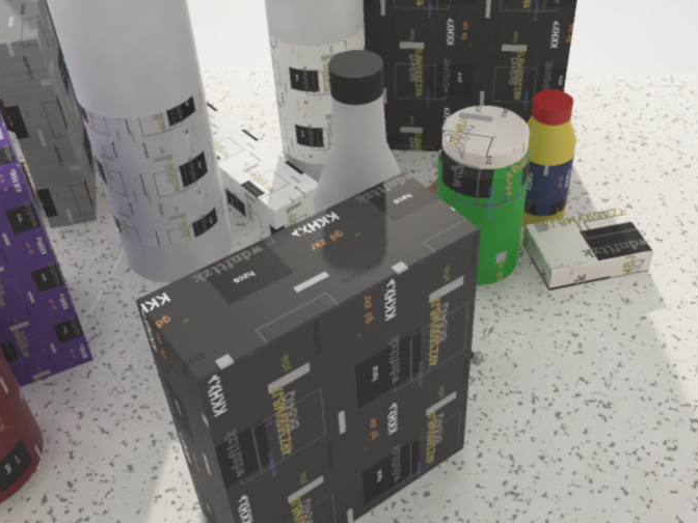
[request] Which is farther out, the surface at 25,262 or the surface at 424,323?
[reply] The surface at 25,262.
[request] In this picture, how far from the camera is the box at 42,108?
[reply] 65.8cm.
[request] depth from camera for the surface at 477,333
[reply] 62.4cm.
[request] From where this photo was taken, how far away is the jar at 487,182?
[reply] 58.4cm.
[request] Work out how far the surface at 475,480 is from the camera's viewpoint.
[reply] 53.4cm.
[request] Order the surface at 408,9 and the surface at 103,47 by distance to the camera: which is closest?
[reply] The surface at 103,47.
